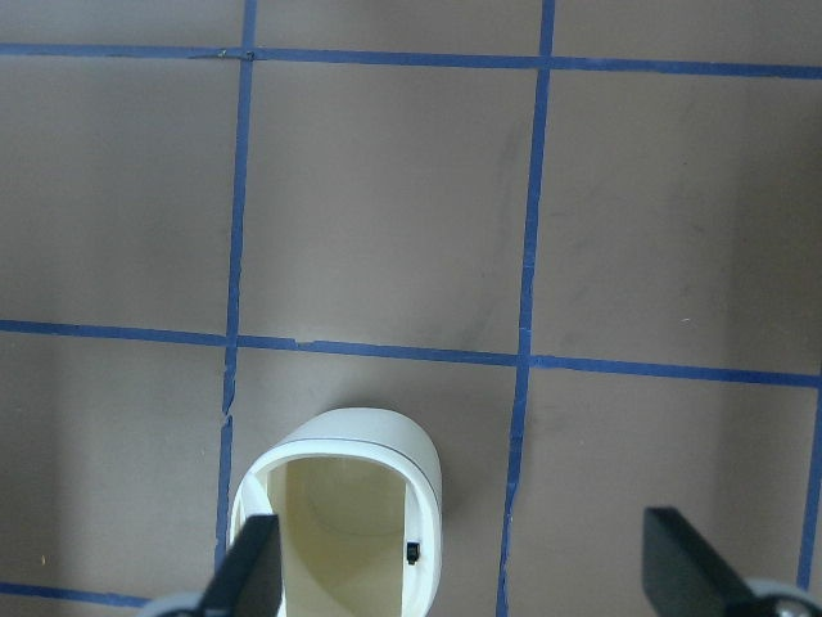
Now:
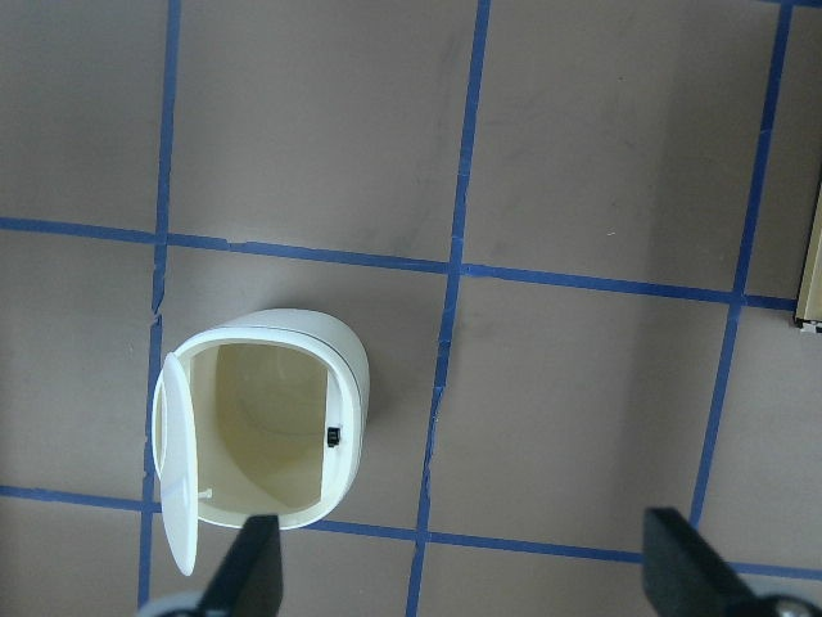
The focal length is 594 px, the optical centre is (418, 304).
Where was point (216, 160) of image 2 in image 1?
[284, 263]
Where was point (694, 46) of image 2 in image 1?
[758, 129]
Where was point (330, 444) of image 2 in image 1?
[410, 560]
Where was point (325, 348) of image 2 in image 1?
[403, 460]
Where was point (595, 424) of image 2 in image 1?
hidden
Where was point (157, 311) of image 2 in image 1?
[227, 412]
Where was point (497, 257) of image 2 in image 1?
[567, 348]
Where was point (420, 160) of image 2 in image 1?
[484, 254]
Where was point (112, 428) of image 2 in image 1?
[183, 531]
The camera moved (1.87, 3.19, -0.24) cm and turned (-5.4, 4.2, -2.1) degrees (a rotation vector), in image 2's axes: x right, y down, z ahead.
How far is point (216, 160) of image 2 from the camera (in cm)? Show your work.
Match in image 1: (284, 263)
Lens distortion: small
With the camera's turn undone = (284, 263) rotated by (5.4, -4.2, 2.1) degrees = (238, 199)
Shift in y = 199 - 160 = 39 px
Pixels from centre = 199 - 304 = -105 px
Depth = (focal length * move down - pixels from centre * move ahead) / shift = (594 * 3.19 - (-105) * (-0.24)) / 39 = (1894.86 - 25.2) / 39 = 1869.66 / 39 = 47.9 cm
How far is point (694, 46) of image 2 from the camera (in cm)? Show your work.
Match in image 1: (758, 129)
Lens distortion: small
With the camera's turn undone = (758, 129) rotated by (5.4, -4.2, 2.1) degrees = (719, 86)
Shift in y = 86 - 46 = 40 px
Pixels from centre = 86 - 304 = -218 px
Depth = (focal length * move down - pixels from centre * move ahead) / shift = (594 * 3.19 - (-218) * (-0.24)) / 40 = (1894.86 - 52.32) / 40 = 1842.54 / 40 = 46.1 cm
